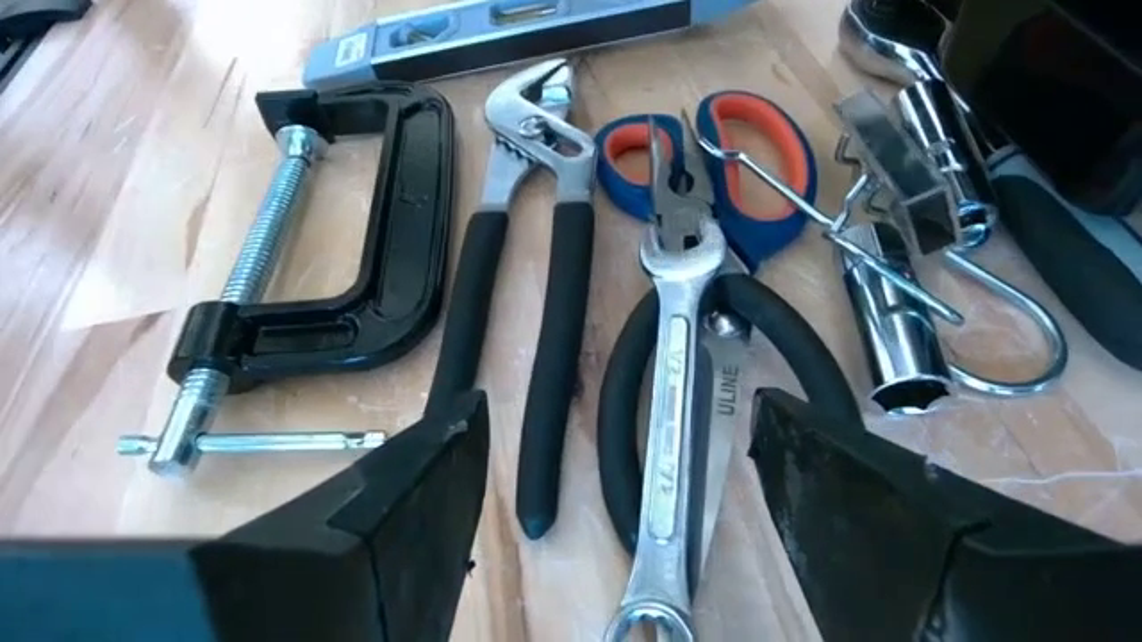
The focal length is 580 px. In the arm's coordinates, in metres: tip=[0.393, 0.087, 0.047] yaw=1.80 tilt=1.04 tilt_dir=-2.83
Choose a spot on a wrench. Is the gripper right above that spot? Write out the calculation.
Wrench: pixel (677, 411)
Going straight down, the gripper lands at: (635, 501)
Offset right in the picture ≈ 0.012 m
Offset up in the picture ≈ 0.022 m
Picture right, in the arm's axes = (cos(yaw), sin(yaw)) = (cos(1.80), sin(1.80)) = (-0.227, 0.974)
Picture up, in the arm's axes = (-sin(yaw), cos(yaw)) = (-0.974, -0.227)
Move = offset right * picture right + offset up * picture up = 0.012 * (-0.227, 0.974) + 0.022 * (-0.974, -0.227) = (-0.024, 0.007) m
Goal = tip + move = (0.393, 0.087) + (-0.024, 0.007) = (0.369, 0.094) m
Distance to move = sqrt((-0.024)^2 + 0.007^2) = 0.025 m
Lined up (within 0.02 m)? 0.025 >= 0.02, so no
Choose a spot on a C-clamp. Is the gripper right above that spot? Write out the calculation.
C-clamp: pixel (413, 232)
Going straight down, the gripper lands at: (635, 501)
Offset right in the picture ≈ -0.074 m
Offset up in the picture ≈ 0.102 m
Picture right, in the arm's axes = (cos(yaw), sin(yaw)) = (cos(1.80), sin(1.80)) = (-0.227, 0.974)
Picture up, in the arm's axes = (-sin(yaw), cos(yaw)) = (-0.974, -0.227)
Move = offset right * picture right + offset up * picture up = -0.074 * (-0.227, 0.974) + 0.102 * (-0.974, -0.227) = (-0.083, -0.095) m
Goal = tip + move = (0.393, 0.087) + (-0.083, -0.095) = (0.310, -0.008) m
Distance to move = sqrt((-0.083)^2 + (-0.095)^2) = 0.126 m
Lined up (within 0.02 m)? 0.126 >= 0.02, so no
